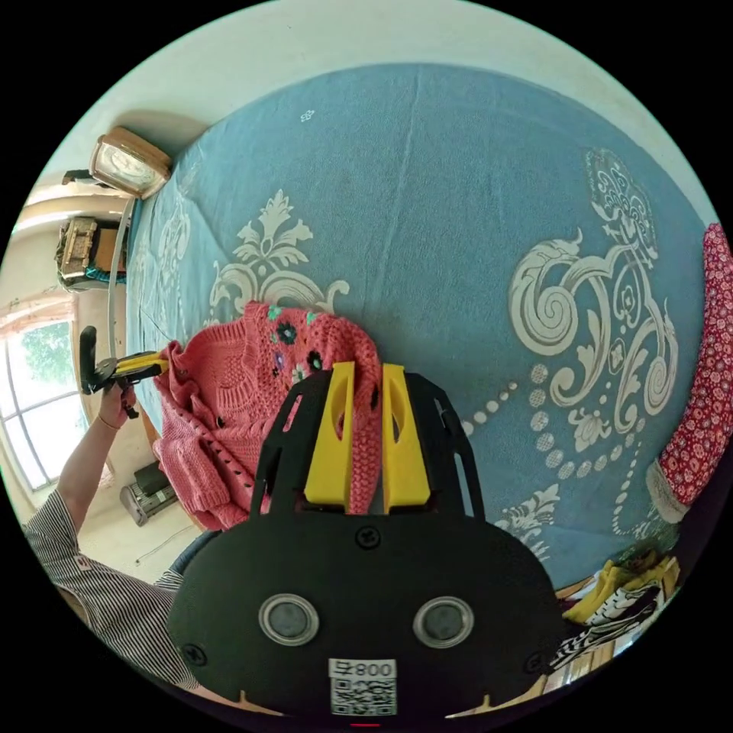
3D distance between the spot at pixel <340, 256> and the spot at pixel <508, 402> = 17.2 cm
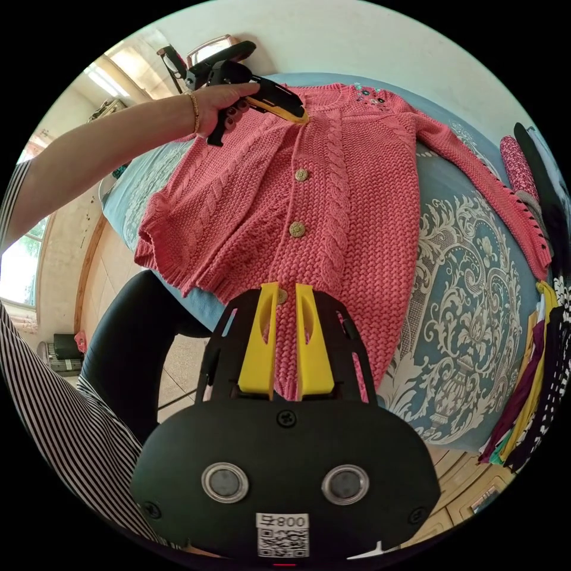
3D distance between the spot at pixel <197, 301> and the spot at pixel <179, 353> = 81.8 cm
